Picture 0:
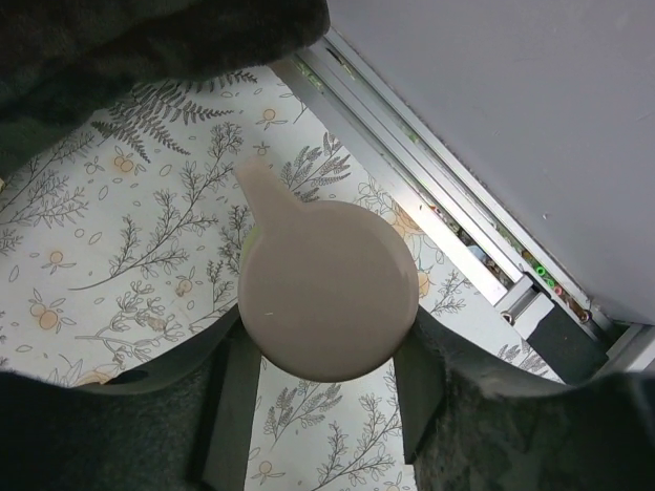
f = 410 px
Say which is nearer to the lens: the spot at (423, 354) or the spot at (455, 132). the spot at (423, 354)
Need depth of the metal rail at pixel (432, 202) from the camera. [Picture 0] Its depth is about 32.4 cm.
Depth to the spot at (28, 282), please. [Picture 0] 27.8 cm or so.
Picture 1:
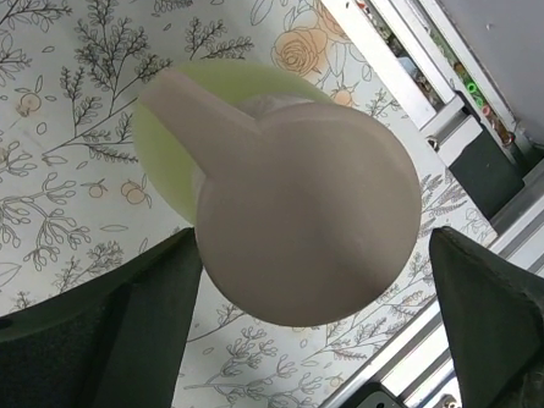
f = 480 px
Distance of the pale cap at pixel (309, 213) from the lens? 11.1 cm from the camera.
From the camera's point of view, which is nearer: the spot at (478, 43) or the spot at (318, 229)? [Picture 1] That would be the spot at (318, 229).
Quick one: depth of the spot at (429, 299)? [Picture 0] Roughly 29.3 cm.
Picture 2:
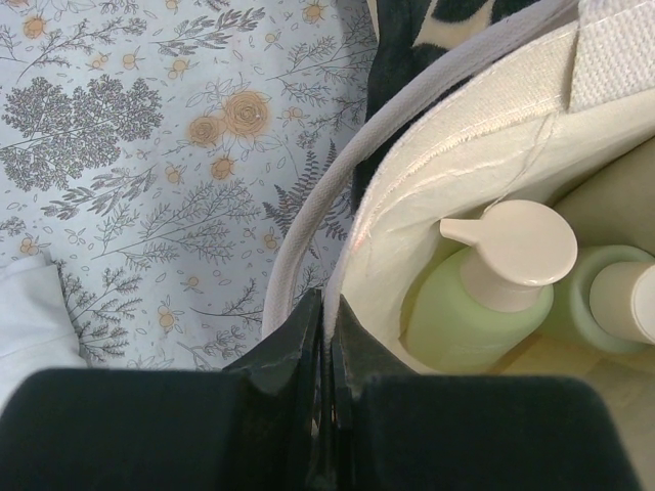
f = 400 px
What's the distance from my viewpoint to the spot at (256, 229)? Approximately 36.3 cm.
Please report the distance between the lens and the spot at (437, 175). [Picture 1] Somewhere near 30.4 cm.
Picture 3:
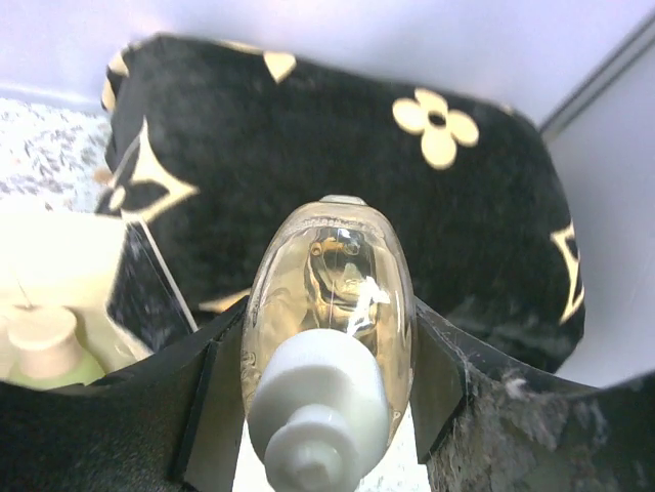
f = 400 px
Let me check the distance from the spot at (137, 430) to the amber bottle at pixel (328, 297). Around 6.5 cm, point to point.
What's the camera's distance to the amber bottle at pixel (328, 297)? It's 11.5 cm away.
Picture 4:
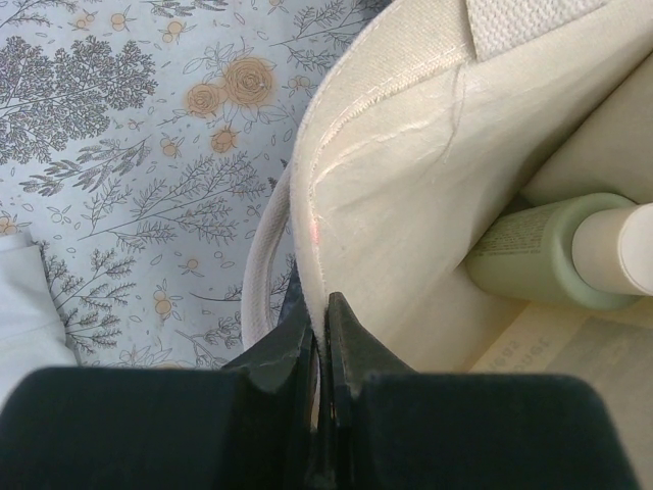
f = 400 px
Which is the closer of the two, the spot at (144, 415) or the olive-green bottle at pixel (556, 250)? Closer: the spot at (144, 415)
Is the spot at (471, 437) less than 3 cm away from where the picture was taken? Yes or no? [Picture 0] no
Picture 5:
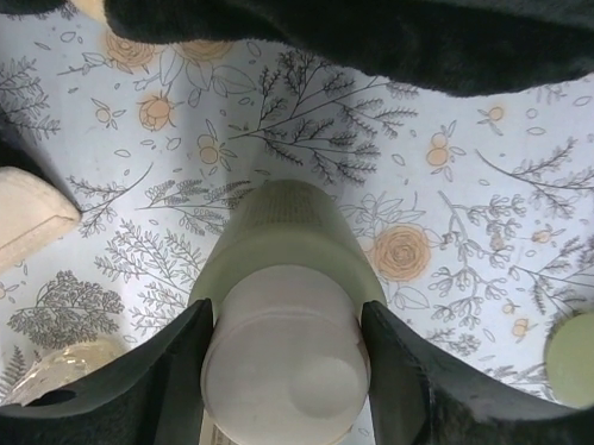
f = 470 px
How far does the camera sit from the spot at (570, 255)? About 31.5 cm.
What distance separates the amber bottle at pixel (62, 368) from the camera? Roughly 28.2 cm from the viewpoint.
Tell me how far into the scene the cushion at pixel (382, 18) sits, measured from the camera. 17.0 cm, roughly.
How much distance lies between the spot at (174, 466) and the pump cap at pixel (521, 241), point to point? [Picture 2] Around 19.4 cm, point to point.
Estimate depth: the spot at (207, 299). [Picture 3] I'd say 43.0 cm.
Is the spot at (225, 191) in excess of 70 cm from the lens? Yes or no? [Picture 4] no
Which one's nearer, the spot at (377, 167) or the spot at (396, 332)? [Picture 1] the spot at (377, 167)
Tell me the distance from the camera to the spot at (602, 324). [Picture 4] 27.8 cm from the camera.
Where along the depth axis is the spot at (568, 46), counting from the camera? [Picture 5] It's 18.5 cm away.
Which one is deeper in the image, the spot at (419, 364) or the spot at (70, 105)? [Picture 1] the spot at (419, 364)
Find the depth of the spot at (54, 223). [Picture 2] Around 35.7 cm.
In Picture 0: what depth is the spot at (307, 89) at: About 31.8 cm from the camera.
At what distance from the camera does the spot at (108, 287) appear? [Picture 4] Maybe 32.2 cm.
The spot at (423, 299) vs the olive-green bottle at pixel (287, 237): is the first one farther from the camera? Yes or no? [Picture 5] yes
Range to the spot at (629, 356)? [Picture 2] Approximately 25.5 cm.
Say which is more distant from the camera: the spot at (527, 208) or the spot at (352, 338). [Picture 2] My answer is the spot at (527, 208).
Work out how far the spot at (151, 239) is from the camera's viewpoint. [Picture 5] I'd estimate 29.0 cm.
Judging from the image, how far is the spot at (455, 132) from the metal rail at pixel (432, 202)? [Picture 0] Best guess: 6.2 cm.
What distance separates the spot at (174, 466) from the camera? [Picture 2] The depth is 2.9 cm.
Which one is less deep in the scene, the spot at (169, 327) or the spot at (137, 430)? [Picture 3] It looks like the spot at (137, 430) is nearer.
